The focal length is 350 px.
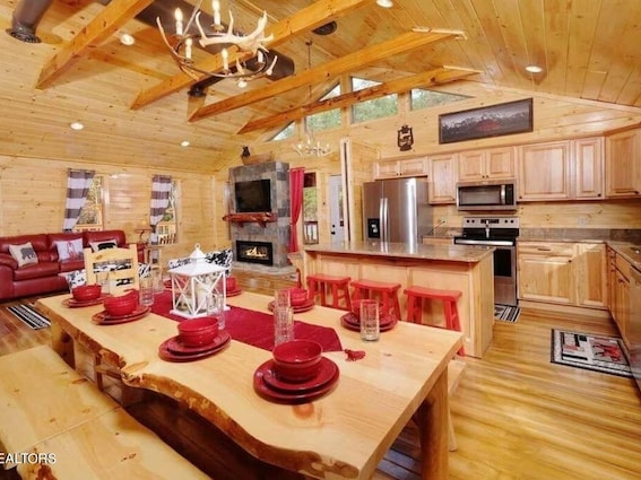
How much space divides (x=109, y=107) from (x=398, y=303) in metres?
5.45

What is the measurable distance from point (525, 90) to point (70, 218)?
8037 mm

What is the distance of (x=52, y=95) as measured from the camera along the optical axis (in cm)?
493

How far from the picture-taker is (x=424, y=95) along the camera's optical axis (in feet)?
19.3

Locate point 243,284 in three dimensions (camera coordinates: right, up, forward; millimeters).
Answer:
(-1405, -803, 6296)

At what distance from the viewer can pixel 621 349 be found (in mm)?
3126

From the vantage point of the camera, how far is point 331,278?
3.70 m

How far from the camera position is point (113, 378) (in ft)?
8.60

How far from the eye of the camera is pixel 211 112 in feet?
20.1

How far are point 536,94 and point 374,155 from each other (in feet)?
8.09

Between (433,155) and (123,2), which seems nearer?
(123,2)

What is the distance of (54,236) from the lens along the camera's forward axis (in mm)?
6047

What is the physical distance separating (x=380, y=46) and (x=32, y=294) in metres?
6.27

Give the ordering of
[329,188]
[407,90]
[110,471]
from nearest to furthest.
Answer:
1. [110,471]
2. [407,90]
3. [329,188]

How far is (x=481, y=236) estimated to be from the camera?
5.06m

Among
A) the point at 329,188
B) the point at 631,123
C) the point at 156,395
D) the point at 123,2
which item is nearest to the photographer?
the point at 156,395

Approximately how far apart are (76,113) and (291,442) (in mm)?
6451

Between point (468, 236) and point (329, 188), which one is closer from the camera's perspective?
point (468, 236)

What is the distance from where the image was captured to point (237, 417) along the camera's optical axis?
97cm

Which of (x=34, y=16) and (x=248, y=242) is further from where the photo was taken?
(x=248, y=242)

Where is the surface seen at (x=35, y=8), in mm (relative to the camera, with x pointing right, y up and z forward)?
(-2545, 2070, 3049)

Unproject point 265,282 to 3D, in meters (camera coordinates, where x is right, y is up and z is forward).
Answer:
(-1.03, -0.79, 6.38)

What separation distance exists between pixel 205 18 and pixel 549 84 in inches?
161
